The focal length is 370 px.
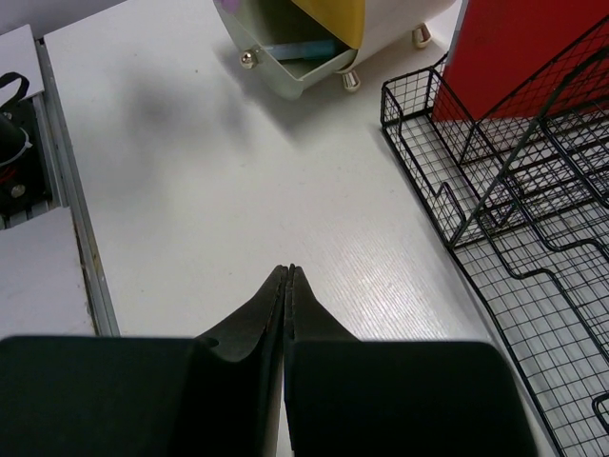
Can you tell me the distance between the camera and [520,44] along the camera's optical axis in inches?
14.11

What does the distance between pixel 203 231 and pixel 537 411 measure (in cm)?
38.1

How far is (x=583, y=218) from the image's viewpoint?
1.284ft

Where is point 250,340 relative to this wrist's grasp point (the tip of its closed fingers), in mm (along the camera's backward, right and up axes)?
(72, -5, -5)

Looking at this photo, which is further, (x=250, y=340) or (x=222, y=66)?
(x=222, y=66)

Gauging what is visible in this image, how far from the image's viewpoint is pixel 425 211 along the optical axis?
1.374ft

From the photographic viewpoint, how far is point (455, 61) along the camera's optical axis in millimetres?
378

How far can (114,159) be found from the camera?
0.509m

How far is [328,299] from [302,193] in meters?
0.133

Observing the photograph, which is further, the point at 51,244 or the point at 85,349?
the point at 51,244

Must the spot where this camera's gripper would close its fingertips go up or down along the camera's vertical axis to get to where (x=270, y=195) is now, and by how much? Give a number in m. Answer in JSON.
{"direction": "up", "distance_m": 0.063}

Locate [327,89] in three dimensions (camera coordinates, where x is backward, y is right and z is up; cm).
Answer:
(-51.5, 3.2, 19.9)

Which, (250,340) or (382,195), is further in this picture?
(382,195)

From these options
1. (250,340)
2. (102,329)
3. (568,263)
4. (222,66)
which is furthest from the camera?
(222,66)

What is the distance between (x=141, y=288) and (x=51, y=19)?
23.01 inches

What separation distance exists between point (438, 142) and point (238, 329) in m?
0.433

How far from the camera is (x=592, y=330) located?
342 millimetres

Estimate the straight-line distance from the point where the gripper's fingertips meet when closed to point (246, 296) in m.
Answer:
0.264

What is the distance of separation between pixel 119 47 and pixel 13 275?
401mm

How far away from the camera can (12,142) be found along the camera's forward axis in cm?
49.6

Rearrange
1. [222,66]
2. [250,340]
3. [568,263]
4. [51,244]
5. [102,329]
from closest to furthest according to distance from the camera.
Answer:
1. [250,340]
2. [568,263]
3. [102,329]
4. [51,244]
5. [222,66]

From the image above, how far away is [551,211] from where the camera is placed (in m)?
0.397

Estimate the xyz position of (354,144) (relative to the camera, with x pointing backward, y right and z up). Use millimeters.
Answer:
(-470, 63, 113)

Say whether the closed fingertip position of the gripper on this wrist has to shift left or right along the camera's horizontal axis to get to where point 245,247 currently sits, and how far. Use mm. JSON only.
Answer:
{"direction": "left", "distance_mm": 62}

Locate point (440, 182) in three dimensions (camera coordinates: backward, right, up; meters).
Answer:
(-0.431, 0.157, 0.060)

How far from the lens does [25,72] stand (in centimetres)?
61.0

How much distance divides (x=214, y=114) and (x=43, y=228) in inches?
10.52
